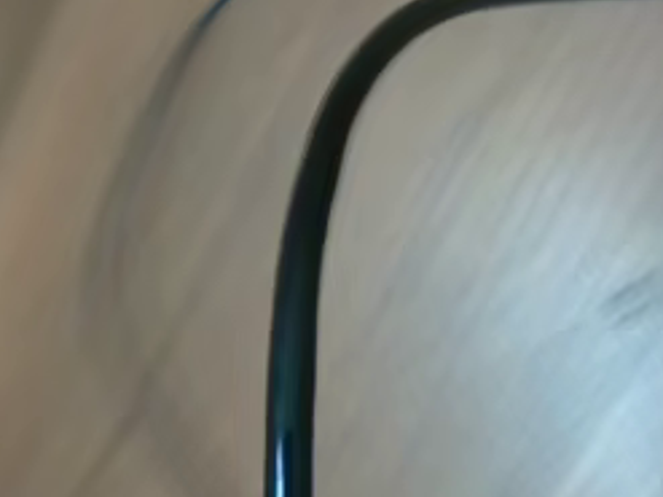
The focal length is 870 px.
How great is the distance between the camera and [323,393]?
1.383ft

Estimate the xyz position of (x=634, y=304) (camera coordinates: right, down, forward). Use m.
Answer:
(0.124, 0.023, 0.359)

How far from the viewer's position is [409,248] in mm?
405

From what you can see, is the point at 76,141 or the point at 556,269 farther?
the point at 76,141

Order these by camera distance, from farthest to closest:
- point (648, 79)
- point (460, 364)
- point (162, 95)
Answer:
point (162, 95), point (460, 364), point (648, 79)

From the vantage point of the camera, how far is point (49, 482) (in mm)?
499

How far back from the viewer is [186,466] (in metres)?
0.456

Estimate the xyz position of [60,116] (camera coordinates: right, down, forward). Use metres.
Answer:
(-0.156, -0.075, 0.502)

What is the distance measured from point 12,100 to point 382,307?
258 millimetres

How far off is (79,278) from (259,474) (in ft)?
0.508

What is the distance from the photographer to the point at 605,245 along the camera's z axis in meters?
0.366

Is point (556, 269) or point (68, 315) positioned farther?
point (68, 315)

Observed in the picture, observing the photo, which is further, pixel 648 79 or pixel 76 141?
pixel 76 141

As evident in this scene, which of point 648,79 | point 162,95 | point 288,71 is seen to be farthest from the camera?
point 162,95

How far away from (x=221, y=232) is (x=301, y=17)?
0.375 ft

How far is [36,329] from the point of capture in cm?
50.6

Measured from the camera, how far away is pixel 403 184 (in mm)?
406

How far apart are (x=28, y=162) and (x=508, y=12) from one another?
290mm

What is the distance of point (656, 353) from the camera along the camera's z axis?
0.355 m

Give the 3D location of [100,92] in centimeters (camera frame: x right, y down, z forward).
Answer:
(-12.9, -8.7, 48.9)

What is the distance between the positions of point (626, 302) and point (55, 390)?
12.58 inches

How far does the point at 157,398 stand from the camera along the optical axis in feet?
1.527

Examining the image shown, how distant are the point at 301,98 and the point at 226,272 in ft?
0.315
